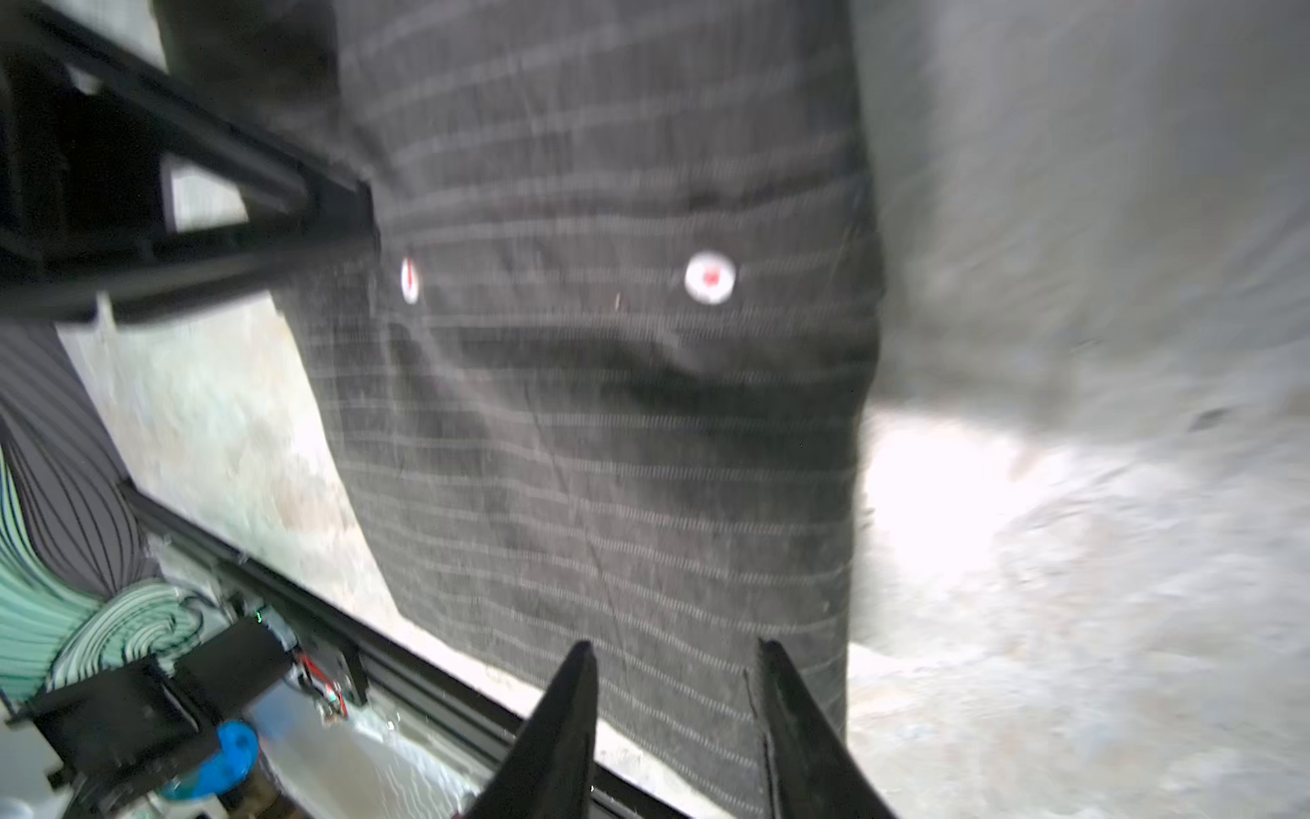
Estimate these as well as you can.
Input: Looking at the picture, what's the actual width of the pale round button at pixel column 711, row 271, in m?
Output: Maybe 0.012 m.
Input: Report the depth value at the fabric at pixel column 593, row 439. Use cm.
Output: It's roughly 13.8 cm from the lens.
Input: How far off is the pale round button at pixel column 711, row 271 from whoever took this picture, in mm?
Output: Approximately 112 mm.
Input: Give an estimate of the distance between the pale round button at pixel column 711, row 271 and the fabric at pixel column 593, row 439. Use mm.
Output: Best guess: 58 mm.
